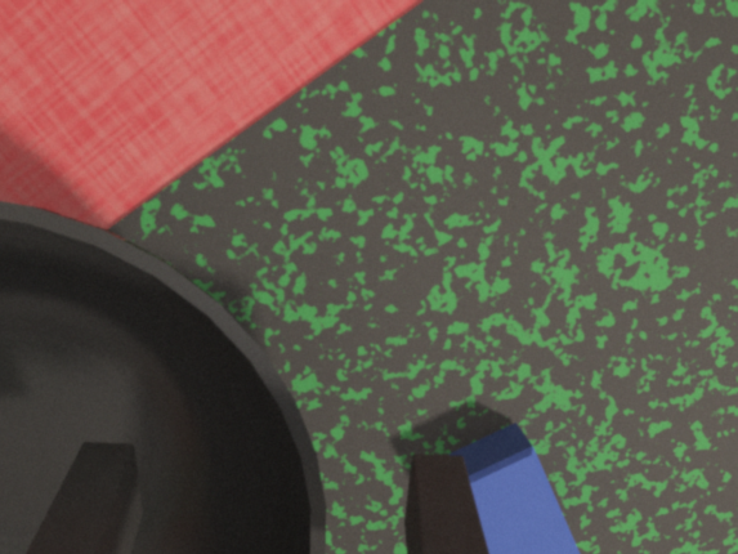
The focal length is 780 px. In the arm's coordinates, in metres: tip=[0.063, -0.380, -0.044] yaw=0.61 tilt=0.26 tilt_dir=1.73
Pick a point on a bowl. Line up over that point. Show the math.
Bowl: at (102, 370)
Where the gripper would land: (271, 453)
Gap right in the picture: about -0.038 m
Gap up in the picture: about 0.011 m
Picture right, in the arm's axes = (cos(yaw), sin(yaw)) = (cos(0.61), sin(0.61)) = (0.820, 0.573)
Picture up, in the arm's axes = (-sin(yaw), cos(yaw)) = (-0.573, 0.820)
Move = gap right * picture right + gap up * picture up = -0.038 * (0.820, 0.573) + 0.011 * (-0.573, 0.820) = (-0.037, -0.013) m
New position = tip + move = (0.063, -0.380) + (-0.037, -0.013) = (0.026, -0.393) m
Length of the move = sqrt((-0.037)^2 + (-0.013)^2) = 0.039 m
Lined up already (within 0.02 m)? 0.039 >= 0.02, so no
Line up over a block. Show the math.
Block: at (518, 514)
Where the gripper would land: (271, 453)
Gap right in the picture: about 0.061 m
Gap up in the picture: about -0.024 m
Picture right, in the arm's axes = (cos(yaw), sin(yaw)) = (cos(0.61), sin(0.61)) = (0.820, 0.573)
Picture up, in the arm's axes = (-sin(yaw), cos(yaw)) = (-0.573, 0.820)
Move = gap right * picture right + gap up * picture up = 0.061 * (0.820, 0.573) + (-0.024) * (-0.573, 0.820) = (0.064, 0.015) m
New position = tip + move = (0.063, -0.380) + (0.064, 0.015) = (0.127, -0.365) m
Length of the move = sqrt(0.064^2 + 0.015^2) = 0.066 m
Lined up already (within 0.02 m)? 0.066 >= 0.02, so no
